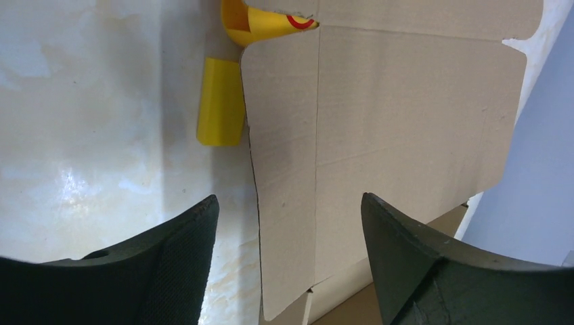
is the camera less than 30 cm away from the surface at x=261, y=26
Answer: Yes.
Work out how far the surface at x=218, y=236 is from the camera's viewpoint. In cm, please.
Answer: Approximately 22.6 cm.
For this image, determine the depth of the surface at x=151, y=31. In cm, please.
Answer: Approximately 14.3 cm.
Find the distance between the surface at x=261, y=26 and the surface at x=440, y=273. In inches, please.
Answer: Approximately 5.1 in.
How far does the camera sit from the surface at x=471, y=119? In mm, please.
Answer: Approximately 303 mm.
